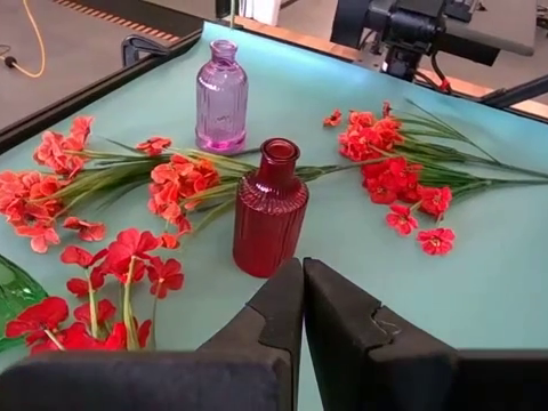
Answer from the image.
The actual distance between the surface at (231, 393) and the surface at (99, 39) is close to 3.137 meters.
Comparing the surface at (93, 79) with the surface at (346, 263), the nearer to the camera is the surface at (346, 263).
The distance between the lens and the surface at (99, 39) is 2.643 meters.
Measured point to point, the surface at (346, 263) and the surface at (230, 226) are 0.123 meters apart.
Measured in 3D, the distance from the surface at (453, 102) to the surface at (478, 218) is 0.239 meters.
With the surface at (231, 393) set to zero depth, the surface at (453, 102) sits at 0.553 meters.
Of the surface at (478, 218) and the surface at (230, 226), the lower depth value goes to the surface at (230, 226).
